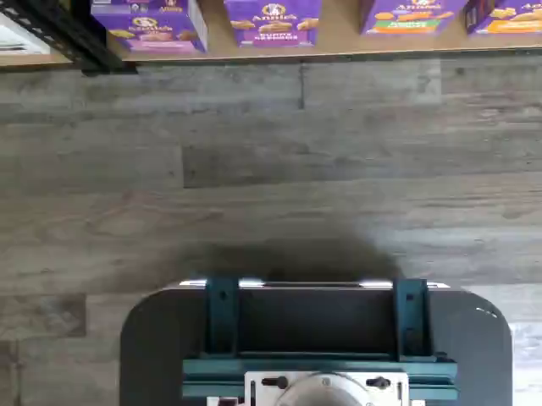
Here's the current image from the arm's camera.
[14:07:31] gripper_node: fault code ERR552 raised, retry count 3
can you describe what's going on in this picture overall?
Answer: the camera looks down on a greyish wood-look floor, with a row of mostly purple snack boxes on a tan shelf along the top. at the bottom there's a dark rounded base with dark teal brackets and a pale metal plate, probably part of the robot or gripper.
Depth estimate for the purple box at 147,25, please. A rough figure will do.
Answer: 765 millimeters
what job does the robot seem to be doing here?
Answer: maybe picking or stocking boxes on a shelf
How far off is the tan board at 339,49 from whoever took this picture? A rough figure will do.
Answer: 916 millimeters
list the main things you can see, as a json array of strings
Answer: ["purple snack boxes", "tan shelf", "black perforated shelf post", "grey wood-look floor", "dark rounded base", "dark teal brackets", "pale metal plate"]
Distance between point 174,70 and the dark teal-bracketed mount at 318,365 please
A rough figure will do.
Answer: 659 millimeters
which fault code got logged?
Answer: ERR552
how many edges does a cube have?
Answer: 12 edges
At what distance from the camera does the dark teal-bracketed mount at 318,365 appear? A rough figure will do.
Answer: 585 millimeters
